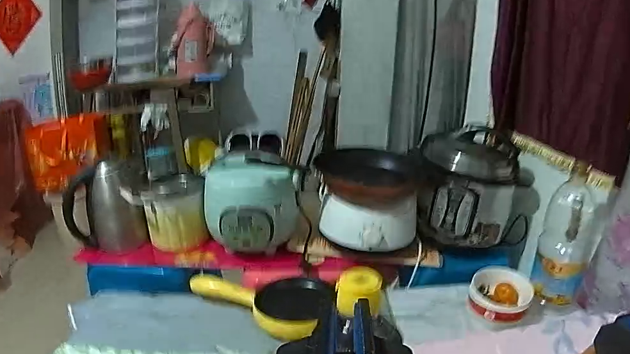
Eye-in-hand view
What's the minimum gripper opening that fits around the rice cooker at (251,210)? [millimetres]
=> About 208 millimetres
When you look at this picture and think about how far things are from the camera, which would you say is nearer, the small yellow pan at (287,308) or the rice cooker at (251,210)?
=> The small yellow pan
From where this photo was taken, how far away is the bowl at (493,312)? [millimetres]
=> About 616 millimetres
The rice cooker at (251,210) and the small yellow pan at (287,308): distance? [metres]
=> About 0.248 metres
